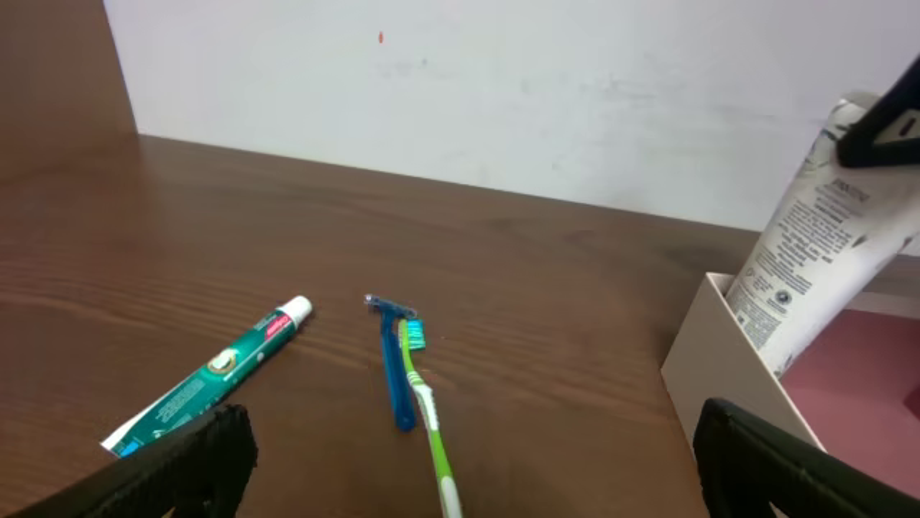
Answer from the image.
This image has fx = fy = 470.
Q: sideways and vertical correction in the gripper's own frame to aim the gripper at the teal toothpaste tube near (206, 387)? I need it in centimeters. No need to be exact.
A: left 16 centimeters / down 12 centimeters
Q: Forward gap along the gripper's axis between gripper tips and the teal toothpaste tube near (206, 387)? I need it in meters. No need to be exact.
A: 0.15 meters
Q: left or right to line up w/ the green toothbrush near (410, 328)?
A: left
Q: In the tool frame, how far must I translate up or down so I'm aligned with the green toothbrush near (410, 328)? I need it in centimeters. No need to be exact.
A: down 13 centimeters
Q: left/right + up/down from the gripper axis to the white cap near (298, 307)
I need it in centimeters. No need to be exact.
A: left 12 centimeters / down 11 centimeters
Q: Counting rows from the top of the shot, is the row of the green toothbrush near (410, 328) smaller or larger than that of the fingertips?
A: smaller
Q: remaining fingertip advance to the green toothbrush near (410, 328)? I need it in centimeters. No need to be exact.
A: 23 centimeters
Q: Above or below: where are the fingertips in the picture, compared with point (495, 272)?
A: below
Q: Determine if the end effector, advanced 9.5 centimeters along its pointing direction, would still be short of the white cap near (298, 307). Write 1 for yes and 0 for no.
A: 1
